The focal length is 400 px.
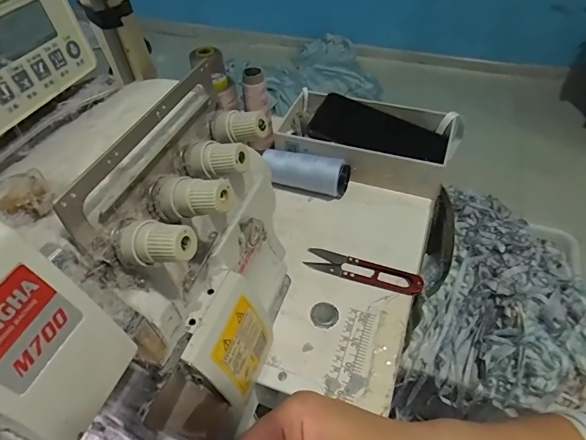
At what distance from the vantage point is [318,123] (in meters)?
0.523

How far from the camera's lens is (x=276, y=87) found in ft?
6.779

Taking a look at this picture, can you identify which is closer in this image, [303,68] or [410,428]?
[410,428]

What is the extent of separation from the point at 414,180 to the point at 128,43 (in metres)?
0.427

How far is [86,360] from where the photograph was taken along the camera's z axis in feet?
0.522

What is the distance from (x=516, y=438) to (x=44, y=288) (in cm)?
32.1

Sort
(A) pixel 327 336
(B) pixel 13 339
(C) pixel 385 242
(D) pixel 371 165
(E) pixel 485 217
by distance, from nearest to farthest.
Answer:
(B) pixel 13 339 → (A) pixel 327 336 → (C) pixel 385 242 → (D) pixel 371 165 → (E) pixel 485 217

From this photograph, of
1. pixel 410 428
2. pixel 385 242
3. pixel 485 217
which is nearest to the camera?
pixel 410 428

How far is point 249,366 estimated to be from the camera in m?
0.301

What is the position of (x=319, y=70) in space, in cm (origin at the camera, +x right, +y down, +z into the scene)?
(14.6, -82.5, 222.3)

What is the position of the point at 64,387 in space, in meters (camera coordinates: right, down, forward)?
(-0.086, 0.063, 0.151)

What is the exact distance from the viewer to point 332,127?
1.726ft

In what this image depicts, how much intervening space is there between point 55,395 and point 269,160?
1.233 ft

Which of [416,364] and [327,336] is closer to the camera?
[327,336]

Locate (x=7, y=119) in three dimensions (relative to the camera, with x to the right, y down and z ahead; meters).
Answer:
(-0.158, -0.056, 0.222)

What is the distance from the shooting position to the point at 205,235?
10.34 inches

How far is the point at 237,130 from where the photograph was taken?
24.7 cm

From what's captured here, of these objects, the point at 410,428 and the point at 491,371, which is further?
the point at 491,371

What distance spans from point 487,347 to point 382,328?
49.3cm

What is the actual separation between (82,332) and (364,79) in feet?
7.472

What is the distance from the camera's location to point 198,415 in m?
0.261

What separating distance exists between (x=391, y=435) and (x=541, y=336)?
0.637 m

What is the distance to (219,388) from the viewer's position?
267 millimetres
